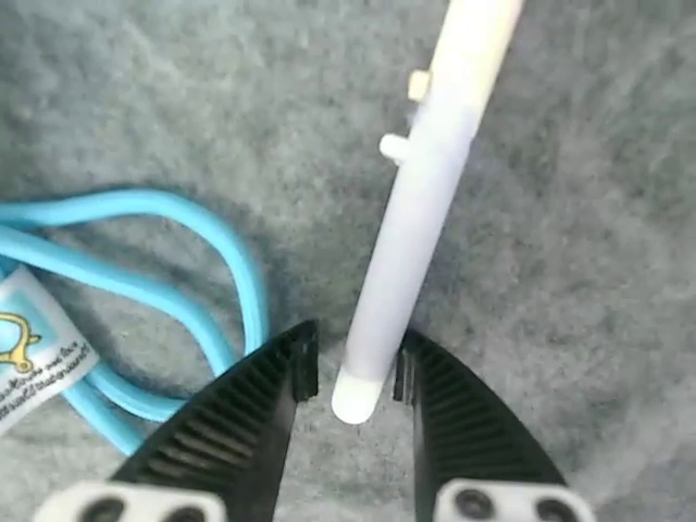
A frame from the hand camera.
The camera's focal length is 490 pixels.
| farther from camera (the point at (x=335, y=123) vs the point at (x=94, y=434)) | The point at (x=94, y=434) |
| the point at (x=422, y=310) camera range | 12.6 cm |
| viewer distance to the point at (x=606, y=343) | 12.8 cm |
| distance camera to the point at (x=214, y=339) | 12.5 cm |
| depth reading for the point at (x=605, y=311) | 12.5 cm |
